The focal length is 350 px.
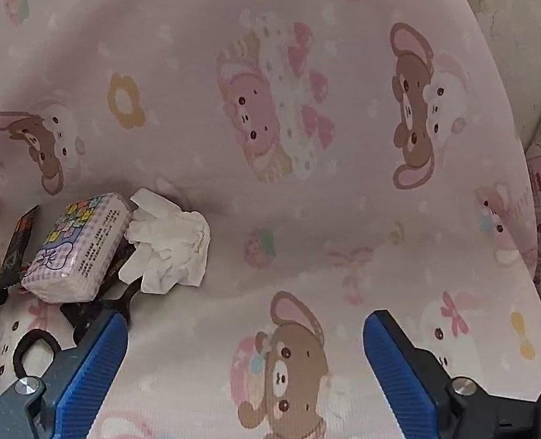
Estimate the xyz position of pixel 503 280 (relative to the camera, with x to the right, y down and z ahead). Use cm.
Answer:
(16.5, 4.3, 20.4)

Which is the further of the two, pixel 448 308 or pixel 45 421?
pixel 448 308

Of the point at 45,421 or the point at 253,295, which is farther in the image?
the point at 253,295

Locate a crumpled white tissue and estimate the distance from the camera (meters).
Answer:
[170,241], 0.204 meters

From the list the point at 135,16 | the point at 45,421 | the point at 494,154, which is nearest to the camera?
the point at 45,421

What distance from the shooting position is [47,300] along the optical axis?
188mm

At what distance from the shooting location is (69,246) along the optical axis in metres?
0.18

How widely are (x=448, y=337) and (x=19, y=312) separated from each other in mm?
273

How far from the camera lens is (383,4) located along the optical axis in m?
0.15

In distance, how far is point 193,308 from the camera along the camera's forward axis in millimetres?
197

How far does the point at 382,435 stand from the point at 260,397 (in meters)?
0.07

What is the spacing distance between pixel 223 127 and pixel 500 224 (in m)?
0.21

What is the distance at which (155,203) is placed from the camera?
223mm

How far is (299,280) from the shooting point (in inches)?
8.36

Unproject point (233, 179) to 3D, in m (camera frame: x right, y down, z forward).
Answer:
(-0.023, -0.025, 0.217)

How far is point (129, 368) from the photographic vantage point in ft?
0.55

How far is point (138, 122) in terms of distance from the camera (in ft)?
0.65

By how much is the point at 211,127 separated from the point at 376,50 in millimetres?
103
